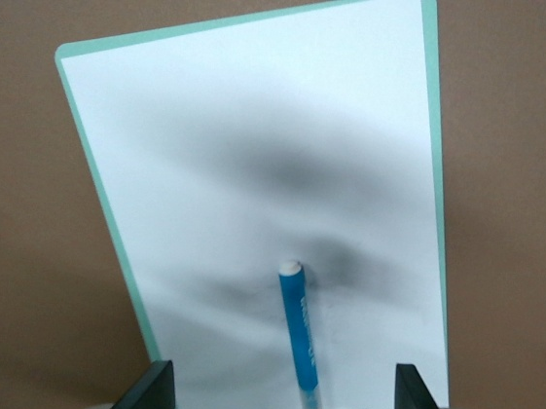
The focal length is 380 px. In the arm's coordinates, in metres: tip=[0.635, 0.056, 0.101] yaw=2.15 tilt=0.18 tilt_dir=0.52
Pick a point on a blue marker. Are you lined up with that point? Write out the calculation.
Blue marker: pixel (292, 272)
Spot straight below the gripper: (296, 286)
Offset right in the picture: about -0.003 m
Offset up in the picture: about 0.009 m
Picture right, in the arm's axes = (cos(yaw), sin(yaw)) = (cos(2.15), sin(2.15)) = (-0.547, 0.837)
Picture up, in the arm's axes = (-sin(yaw), cos(yaw)) = (-0.837, -0.547)
Move = offset right * picture right + offset up * picture up = -0.003 * (-0.547, 0.837) + 0.009 * (-0.837, -0.547) = (-0.006, -0.007) m
New position = tip + move = (0.635, 0.056) + (-0.006, -0.007) = (0.629, 0.049) m
Length of the move = sqrt((-0.006)^2 + (-0.007)^2) = 0.009 m
Lined up (within 0.02 m)? 0.009 < 0.02, so yes
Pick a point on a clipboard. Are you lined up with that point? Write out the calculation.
Clipboard: pixel (253, 141)
Spot straight below the gripper: (296, 286)
Offset right in the picture: about -0.025 m
Offset up in the picture: about 0.094 m
Picture right, in the arm's axes = (cos(yaw), sin(yaw)) = (cos(2.15), sin(2.15)) = (-0.547, 0.837)
Picture up, in the arm's axes = (-sin(yaw), cos(yaw)) = (-0.837, -0.547)
Move = offset right * picture right + offset up * picture up = -0.025 * (-0.547, 0.837) + 0.094 * (-0.837, -0.547) = (-0.065, -0.072) m
New position = tip + move = (0.635, 0.056) + (-0.065, -0.072) = (0.570, -0.016) m
Length of the move = sqrt((-0.065)^2 + (-0.072)^2) = 0.097 m
Lined up (within 0.02 m)? 0.097 >= 0.02, so no
